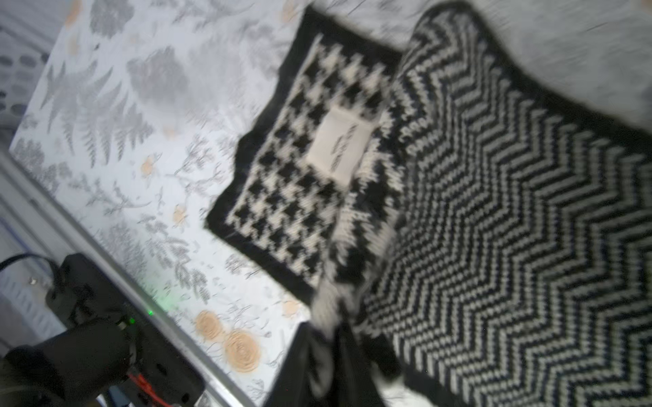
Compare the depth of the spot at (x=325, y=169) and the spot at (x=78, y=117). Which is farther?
From the camera's viewpoint, the farther of the spot at (x=325, y=169) and the spot at (x=78, y=117) is the spot at (x=78, y=117).
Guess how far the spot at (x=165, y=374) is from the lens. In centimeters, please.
The spot at (x=165, y=374) lies at roughly 22.6 centimeters from the camera.
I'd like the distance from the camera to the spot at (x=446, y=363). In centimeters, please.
The depth of the spot at (x=446, y=363) is 16.1 centimeters.
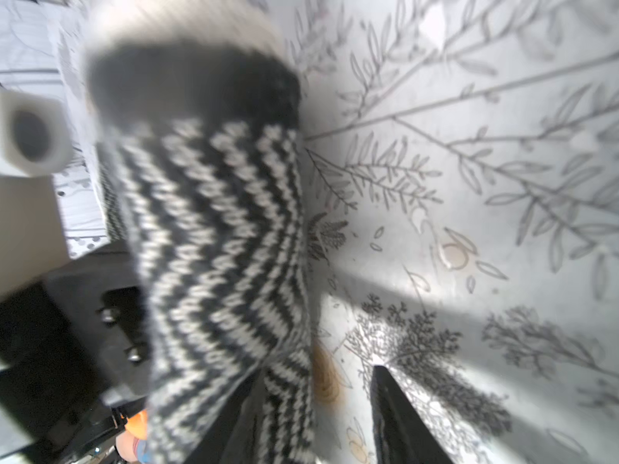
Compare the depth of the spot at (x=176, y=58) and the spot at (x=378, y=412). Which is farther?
From the camera's viewpoint, the farther of the spot at (x=176, y=58) and the spot at (x=378, y=412) is the spot at (x=378, y=412).
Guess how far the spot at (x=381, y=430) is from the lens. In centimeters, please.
The spot at (x=381, y=430) lies at roughly 8.1 centimeters from the camera.
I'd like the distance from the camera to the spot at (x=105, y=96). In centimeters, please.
The depth of the spot at (x=105, y=96) is 6.5 centimeters.
